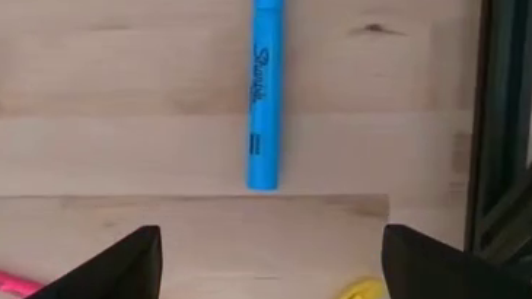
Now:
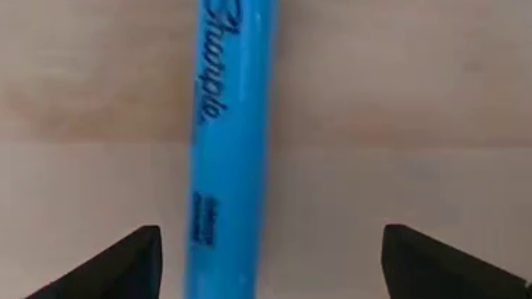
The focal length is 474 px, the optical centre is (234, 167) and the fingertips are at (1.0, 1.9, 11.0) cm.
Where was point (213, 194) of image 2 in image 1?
[259, 133]
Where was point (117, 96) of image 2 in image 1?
[213, 94]
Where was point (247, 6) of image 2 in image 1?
[270, 54]
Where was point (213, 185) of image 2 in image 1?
[259, 129]
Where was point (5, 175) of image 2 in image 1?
[159, 131]
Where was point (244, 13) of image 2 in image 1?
[269, 57]
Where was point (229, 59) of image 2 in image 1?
[264, 75]
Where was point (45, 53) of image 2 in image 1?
[181, 75]
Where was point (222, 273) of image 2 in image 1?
[264, 167]
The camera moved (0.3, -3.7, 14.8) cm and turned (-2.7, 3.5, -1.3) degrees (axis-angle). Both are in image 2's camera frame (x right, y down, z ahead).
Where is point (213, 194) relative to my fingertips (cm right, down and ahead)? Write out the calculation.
Match in image 1: (259, 133)
Lens distortion: small
With the camera's turn undone = (259, 133) rotated by (2.7, -3.5, 1.3) degrees = (231, 111)
Shift in y = 111 - 194 = -83 px
Pixels from centre = 111 - 167 = -56 px
Depth = (focal length · move down - pixels from centre · move ahead) / shift = (474 · (-3.7) - (-56) · 14.8) / (-83) = (-1753.8 - (-828.8)) / (-83) = -925 / (-83) = 11.1 cm
Right of the camera = (x - centre x) · depth / focal length = (213 - 234) · 11.1 / 474 = -0.5 cm
Down from the camera = (y - centre y) · depth / focal length = (194 - 167) · 11.1 / 474 = 0.6 cm
From the fingertips = (right, down, depth) - fingertips = (-0.5, 0.6, 11.1) - (1.0, 1.9, 11.0) = (-1.5, -1.3, 0.1) cm
Between the fingers? maybe
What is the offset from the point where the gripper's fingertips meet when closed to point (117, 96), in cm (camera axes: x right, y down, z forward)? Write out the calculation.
Match in image 1: (213, 94)
Lens distortion: small
With the camera's turn undone = (213, 94) rotated by (2.7, -3.5, 1.3) degrees = (186, 70)
Shift in x = 186 - 117 = 69 px
Pixels from centre = 186 - 234 = -48 px
Depth = (focal length · move right - pixels from centre · move ahead) / shift = (474 · 0.3 - (-48) · 14.8) / 69 = (142.2 - (-710.4)) / 69 = 852.6 / 69 = 12.4 cm
Right of the camera = (x - centre x) · depth / focal length = (117 - 234) · 12.4 / 474 = -3.1 cm
Down from the camera = (y - centre y) · depth / focal length = (96 - 167) · 12.4 / 474 = -1.9 cm
From the fingertips = (right, down, depth) - fingertips = (-3.1, -1.9, 12.4) - (1.0, 1.9, 11.0) = (-4.1, -3.8, 1.4) cm
Between the fingers? no
